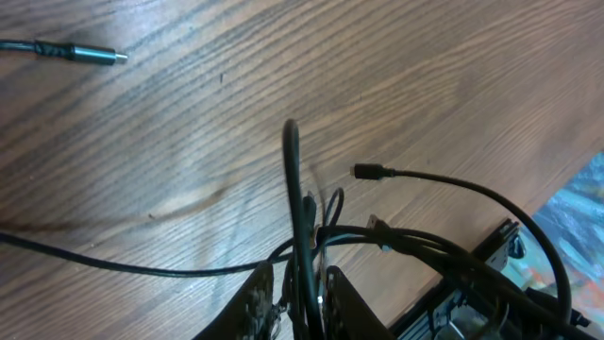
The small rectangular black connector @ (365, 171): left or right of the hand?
Right for the small rectangular black connector @ (365, 171).
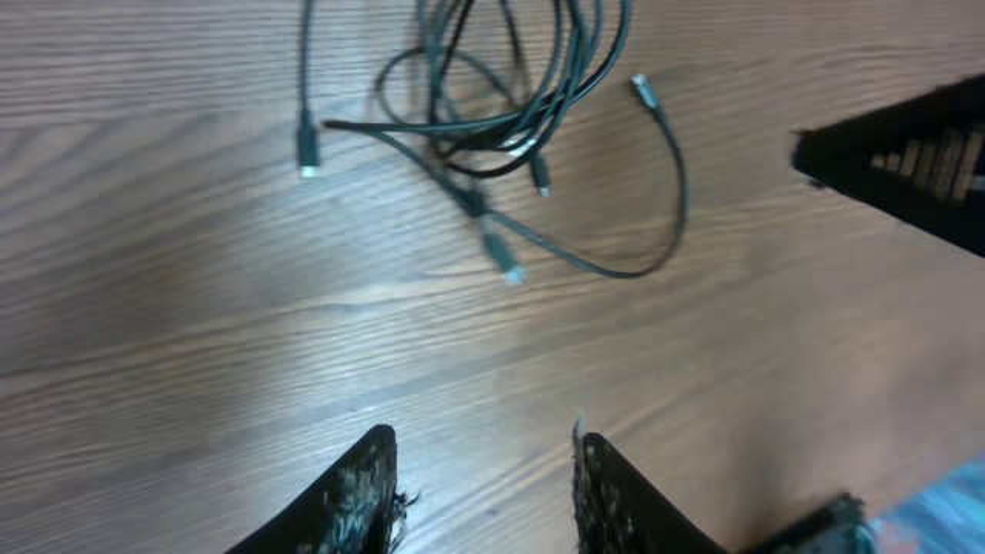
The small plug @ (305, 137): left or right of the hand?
Left for the small plug @ (305, 137).
